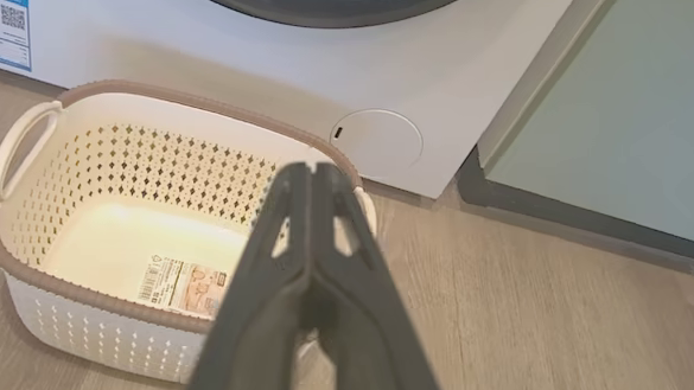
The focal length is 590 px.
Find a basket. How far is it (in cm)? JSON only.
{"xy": [123, 206], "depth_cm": 63.8}
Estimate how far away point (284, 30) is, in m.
0.625
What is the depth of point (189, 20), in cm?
63.1
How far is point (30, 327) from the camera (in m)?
0.478
